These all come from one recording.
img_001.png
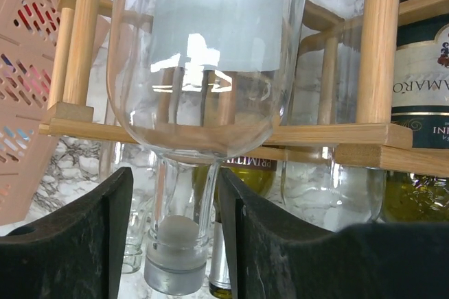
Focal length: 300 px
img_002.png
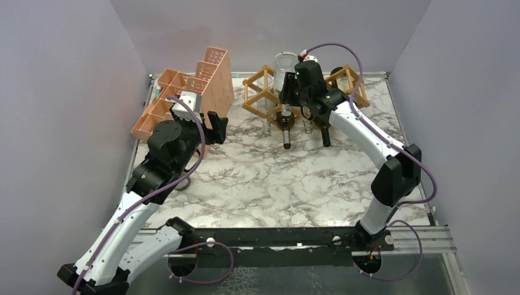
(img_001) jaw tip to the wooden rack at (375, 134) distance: 8.8 cm.
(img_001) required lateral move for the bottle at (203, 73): Right.
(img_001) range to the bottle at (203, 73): 12.7 cm.
